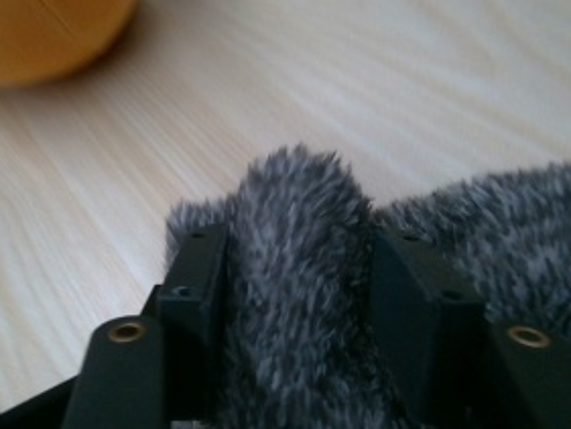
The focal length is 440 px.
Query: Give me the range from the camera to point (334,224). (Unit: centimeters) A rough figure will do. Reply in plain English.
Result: From the viewpoint of this photo, point (334,224) is 9 cm away.
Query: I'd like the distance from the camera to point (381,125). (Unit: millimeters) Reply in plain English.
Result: The range from the camera to point (381,125) is 146 mm.
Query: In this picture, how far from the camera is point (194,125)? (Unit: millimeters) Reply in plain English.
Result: The distance from the camera to point (194,125) is 156 mm.
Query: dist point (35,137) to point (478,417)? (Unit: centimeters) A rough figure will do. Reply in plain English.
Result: The direct distance between point (35,137) and point (478,417) works out to 17 cm.
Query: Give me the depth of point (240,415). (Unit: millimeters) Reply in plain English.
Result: From the viewpoint of this photo, point (240,415) is 76 mm away.
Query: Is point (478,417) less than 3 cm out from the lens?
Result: no
